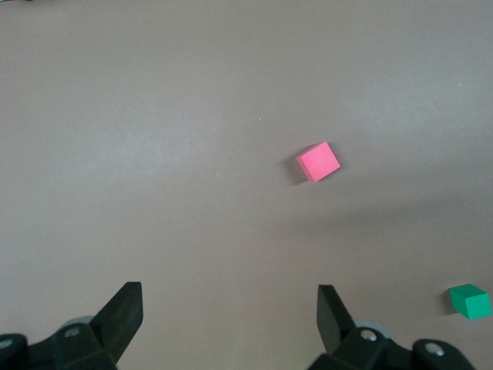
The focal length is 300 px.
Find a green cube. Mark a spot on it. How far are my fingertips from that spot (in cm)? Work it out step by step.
Where the fingertips would meet: pixel (230, 301), depth ~ 16.4 cm
Green cube: pixel (469, 301), depth ~ 62.5 cm
Forward = object depth - fingertip depth = 62.5 - 16.4 = 46.1 cm
Right of the fingertips ~ 47.6 cm
Down from the fingertips ~ 17.6 cm
Distance = sqrt(forward**2 + right**2 + down**2) = sqrt(46.1**2 + 47.6**2 + 17.6**2) = 68.6 cm
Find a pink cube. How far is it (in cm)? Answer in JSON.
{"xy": [318, 162], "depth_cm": 59.0}
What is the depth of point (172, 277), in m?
0.68
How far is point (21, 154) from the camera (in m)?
0.65
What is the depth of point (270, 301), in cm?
67.9
